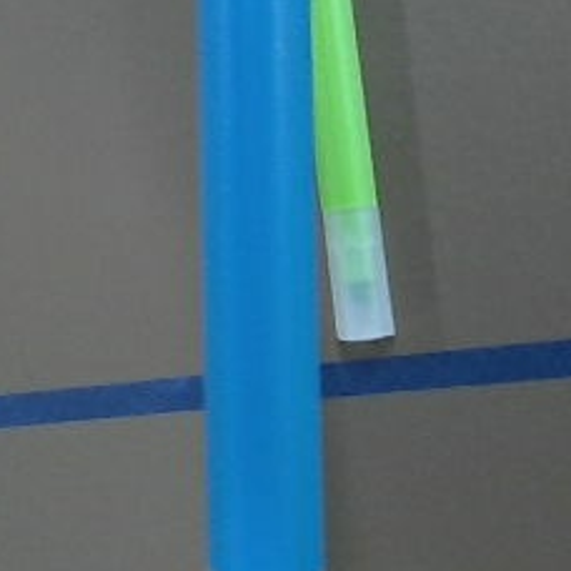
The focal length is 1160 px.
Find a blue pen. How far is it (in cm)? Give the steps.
Pixel: (261, 309)
Edges: (206, 284), (316, 282)
Size in the image = √((316 − 206)² + (284 − 282)²) = 110 px
True size ≈ 1.4 cm
Distance = focal length × true size / size in the image = 1160 × 1.4 / 110 = 14.8 cm
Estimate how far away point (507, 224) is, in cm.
30.9
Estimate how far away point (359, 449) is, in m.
0.32
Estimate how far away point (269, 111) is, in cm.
14.4
